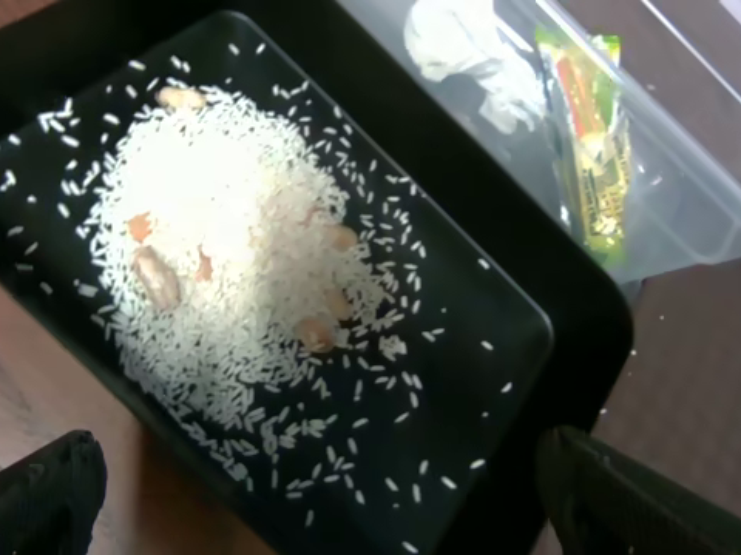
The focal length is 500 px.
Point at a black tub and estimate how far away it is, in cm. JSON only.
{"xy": [534, 301], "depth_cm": 26.5}
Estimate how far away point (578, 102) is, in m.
0.206
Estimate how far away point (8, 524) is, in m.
0.067
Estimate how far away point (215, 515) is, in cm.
18.9
